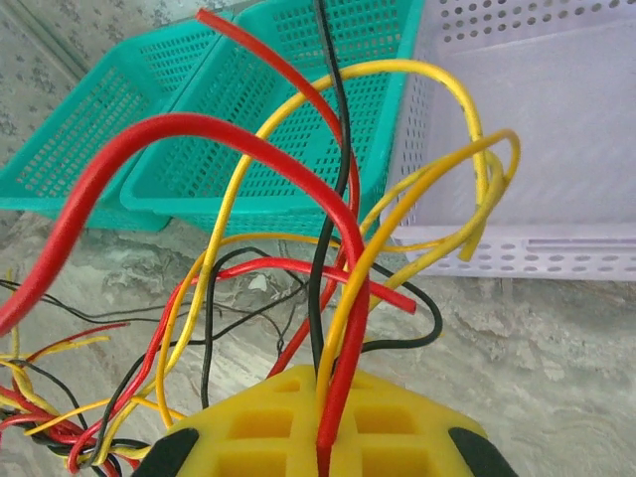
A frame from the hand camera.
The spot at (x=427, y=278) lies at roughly 32.4 centimeters from the camera.
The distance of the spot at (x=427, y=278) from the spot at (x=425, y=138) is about 15.3 centimeters.
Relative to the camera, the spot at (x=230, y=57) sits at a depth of 49.3 centimeters.
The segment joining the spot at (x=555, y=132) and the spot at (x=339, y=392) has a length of 38.4 centimeters.
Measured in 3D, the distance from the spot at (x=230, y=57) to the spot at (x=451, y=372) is 44.5 centimeters.
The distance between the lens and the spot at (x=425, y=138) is 39.3 centimeters.
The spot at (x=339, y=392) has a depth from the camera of 6.3 centimeters.
